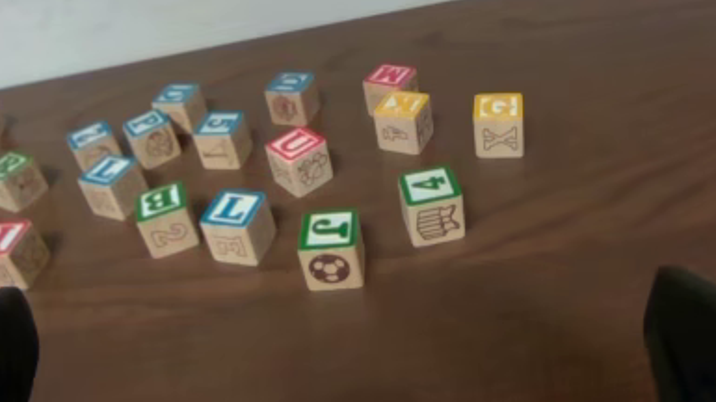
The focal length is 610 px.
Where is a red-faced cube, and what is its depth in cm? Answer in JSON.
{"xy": [300, 157], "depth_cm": 38.2}
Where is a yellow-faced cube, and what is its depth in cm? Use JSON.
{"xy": [402, 118], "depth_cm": 39.7}
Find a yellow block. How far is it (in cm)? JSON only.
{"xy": [499, 107], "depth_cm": 38.5}
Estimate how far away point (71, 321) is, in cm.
33.8
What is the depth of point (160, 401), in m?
0.284
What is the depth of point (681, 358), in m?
0.085
